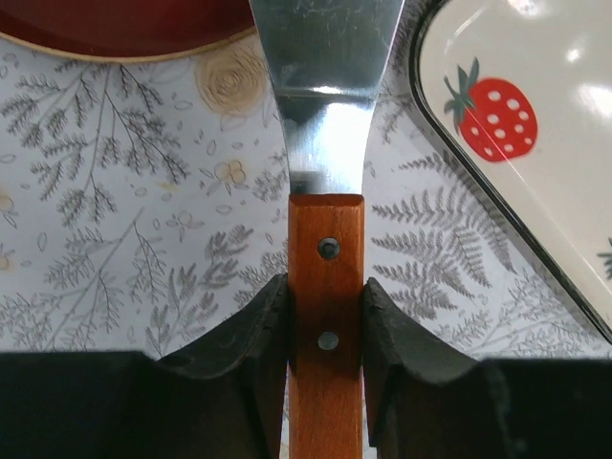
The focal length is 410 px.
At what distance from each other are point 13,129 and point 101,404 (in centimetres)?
26.6

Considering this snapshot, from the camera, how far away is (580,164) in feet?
0.766

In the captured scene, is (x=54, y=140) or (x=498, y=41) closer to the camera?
(x=498, y=41)

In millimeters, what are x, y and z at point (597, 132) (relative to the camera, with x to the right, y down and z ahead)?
(171, -57, 229)

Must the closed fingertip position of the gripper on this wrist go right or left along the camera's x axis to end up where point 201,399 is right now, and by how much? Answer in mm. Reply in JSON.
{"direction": "left", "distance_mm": 19}

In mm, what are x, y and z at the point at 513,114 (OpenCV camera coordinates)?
(119, -66, 228)

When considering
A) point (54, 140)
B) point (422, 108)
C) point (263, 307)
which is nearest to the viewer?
point (263, 307)

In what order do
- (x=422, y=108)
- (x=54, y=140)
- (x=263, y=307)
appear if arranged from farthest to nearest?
(x=54, y=140), (x=422, y=108), (x=263, y=307)

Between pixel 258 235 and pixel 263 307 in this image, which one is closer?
pixel 263 307

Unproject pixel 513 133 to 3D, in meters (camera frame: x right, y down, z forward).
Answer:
(0.120, -0.056, 0.230)

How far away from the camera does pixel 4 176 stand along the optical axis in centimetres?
24.8

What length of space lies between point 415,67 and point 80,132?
0.622ft

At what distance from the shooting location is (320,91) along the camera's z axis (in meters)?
0.120

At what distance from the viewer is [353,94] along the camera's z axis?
120mm

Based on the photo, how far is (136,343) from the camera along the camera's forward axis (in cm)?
27.1

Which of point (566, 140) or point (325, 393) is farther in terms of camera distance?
point (566, 140)

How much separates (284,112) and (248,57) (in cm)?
12.5

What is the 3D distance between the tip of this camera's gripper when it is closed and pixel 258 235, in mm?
110

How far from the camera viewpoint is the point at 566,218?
241mm

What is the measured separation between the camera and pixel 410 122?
0.235 m

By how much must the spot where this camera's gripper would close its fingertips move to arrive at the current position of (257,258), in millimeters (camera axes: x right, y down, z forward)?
(-36, -2, 107)

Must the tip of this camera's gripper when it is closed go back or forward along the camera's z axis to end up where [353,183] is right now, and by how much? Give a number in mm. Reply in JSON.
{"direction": "back", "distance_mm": 22}

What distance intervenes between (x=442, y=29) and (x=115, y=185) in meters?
0.202

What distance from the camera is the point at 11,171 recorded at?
0.247 meters

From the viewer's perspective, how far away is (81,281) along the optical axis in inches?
10.30

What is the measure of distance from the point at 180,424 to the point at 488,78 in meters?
0.237

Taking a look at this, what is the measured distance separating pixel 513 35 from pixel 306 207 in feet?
0.589
